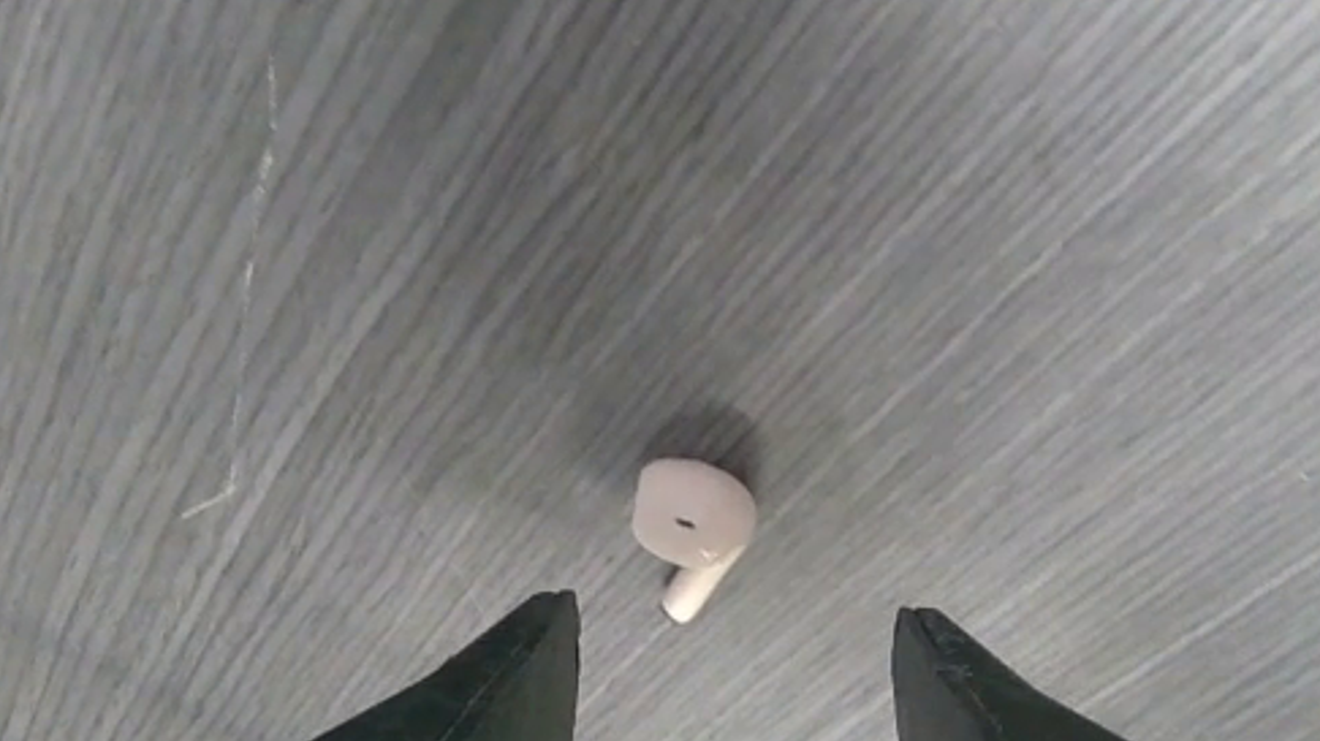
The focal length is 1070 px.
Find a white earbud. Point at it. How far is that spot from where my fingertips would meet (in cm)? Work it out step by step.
Where the fingertips would meet: pixel (731, 629), depth ≈ 14.9 cm
White earbud: pixel (696, 514), depth ≈ 14.8 cm
Forward = object depth - fingertip depth = 14.8 - 14.9 = -0.1 cm
Right of the fingertips ≈ -0.5 cm
Down from the fingertips ≈ -1.6 cm
Straight-line distance = sqrt(forward^2 + right^2 + down^2) = sqrt((-0.1)^2 + (-0.5)^2 + (-1.6)^2) = 1.7 cm
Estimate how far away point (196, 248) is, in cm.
13.9
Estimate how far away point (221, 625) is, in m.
0.183
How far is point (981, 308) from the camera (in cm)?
14.0
